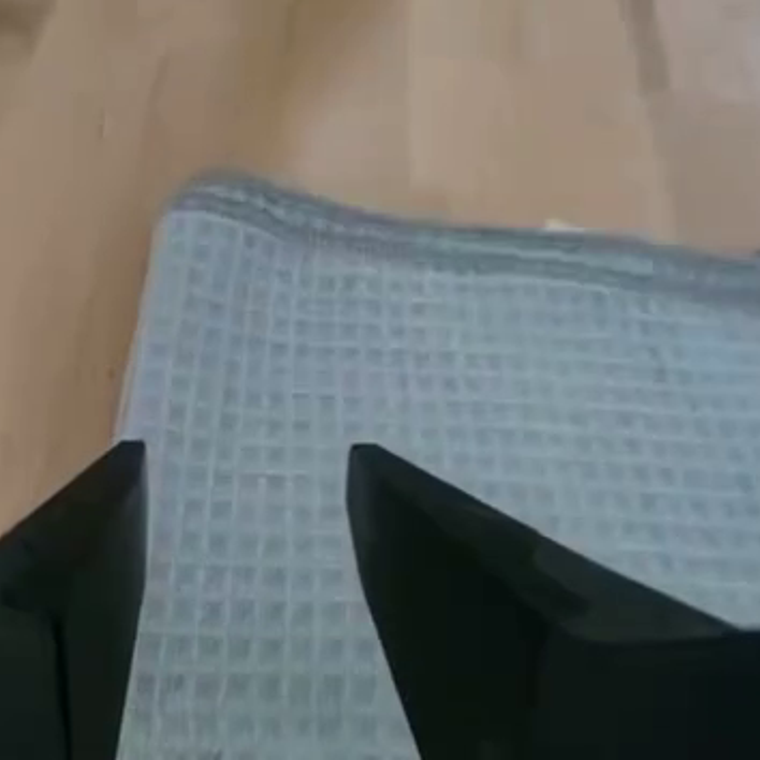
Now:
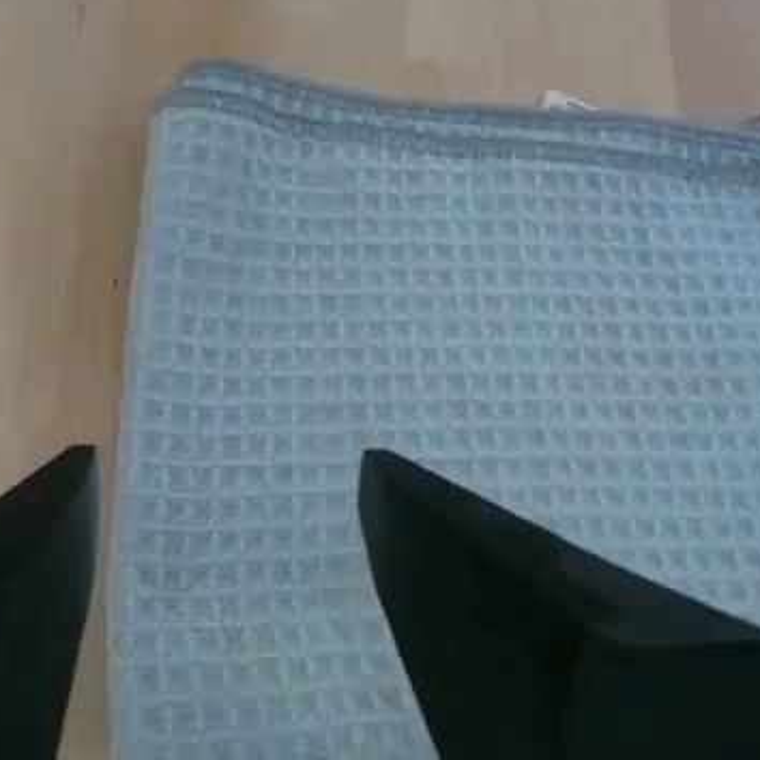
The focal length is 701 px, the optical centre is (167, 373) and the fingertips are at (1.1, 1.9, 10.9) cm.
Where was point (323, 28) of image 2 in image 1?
[328, 155]
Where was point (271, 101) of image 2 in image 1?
[274, 210]
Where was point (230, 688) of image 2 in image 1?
out of view
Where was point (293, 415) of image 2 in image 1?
[285, 515]
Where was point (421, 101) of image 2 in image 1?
[424, 221]
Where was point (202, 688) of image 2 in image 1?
out of view
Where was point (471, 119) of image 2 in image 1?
[473, 238]
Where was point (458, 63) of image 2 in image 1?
[460, 192]
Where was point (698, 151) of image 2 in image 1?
[705, 276]
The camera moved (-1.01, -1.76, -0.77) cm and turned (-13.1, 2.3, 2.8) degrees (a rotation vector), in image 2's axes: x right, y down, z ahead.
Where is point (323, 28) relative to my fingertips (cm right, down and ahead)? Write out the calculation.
In image 1: (328, 155)
Lens distortion: small
With the camera's turn undone = (328, 155) rotated by (13.1, -2.3, -2.8) degrees = (298, -43)
Shift in y = -43 - 28 = -71 px
Pixels from centre = -43 - 373 = -416 px
Depth = (focal length × move down - pixels from centre × move ahead) / shift = (701 × (-1.76) - (-416) × (-0.77)) / (-71) = (-1233.76 - 320.32) / (-71) = -1554.08 / (-71) = 21.9 cm
Right of the camera = (x - centre x) × depth / focal length = (323 - 167) × 21.9 / 701 = 4.9 cm
Down from the camera = (y - centre y) × depth / focal length = (28 - 373) × 21.9 / 701 = -10.8 cm
Offset = (right, down, depth) - fingertips = (4.9, -10.8, 21.9) - (1.1, 1.9, 10.9) = (3.8, -12.7, 11.0) cm
Would the fingertips close on that exact spot? no
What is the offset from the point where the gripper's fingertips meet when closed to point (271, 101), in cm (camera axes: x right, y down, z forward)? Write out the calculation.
In image 1: (274, 210)
Lens distortion: small
With the camera's turn undone = (274, 210) rotated by (13.1, -2.3, -2.8) degrees = (240, 25)
Shift in y = 25 - 101 = -76 px
Pixels from centre = 25 - 373 = -348 px
Depth = (focal length × move down - pixels from centre × move ahead) / shift = (701 × (-1.76) - (-348) × (-0.77)) / (-76) = (-1233.76 - 267.96) / (-76) = -1501.72 / (-76) = 19.8 cm
Right of the camera = (x - centre x) × depth / focal length = (271 - 167) × 19.8 / 701 = 2.9 cm
Down from the camera = (y - centre y) × depth / focal length = (101 - 373) × 19.8 / 701 = -7.7 cm
Offset = (right, down, depth) - fingertips = (2.9, -7.7, 19.8) - (1.1, 1.9, 10.9) = (1.8, -9.6, 8.9) cm
Would the fingertips close on that exact spot? no
